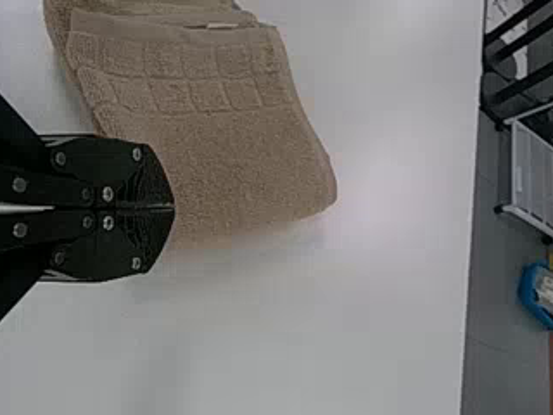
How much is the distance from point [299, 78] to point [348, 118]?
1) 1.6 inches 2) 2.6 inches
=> 2
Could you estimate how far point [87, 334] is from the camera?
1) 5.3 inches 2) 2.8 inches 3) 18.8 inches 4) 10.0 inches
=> 4
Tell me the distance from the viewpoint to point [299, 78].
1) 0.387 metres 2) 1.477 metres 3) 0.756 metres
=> 1
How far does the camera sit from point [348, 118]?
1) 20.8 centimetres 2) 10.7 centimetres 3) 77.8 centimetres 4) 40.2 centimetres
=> 4
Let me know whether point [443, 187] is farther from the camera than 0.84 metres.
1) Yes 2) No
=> 2
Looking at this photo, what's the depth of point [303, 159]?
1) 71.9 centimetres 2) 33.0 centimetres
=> 2
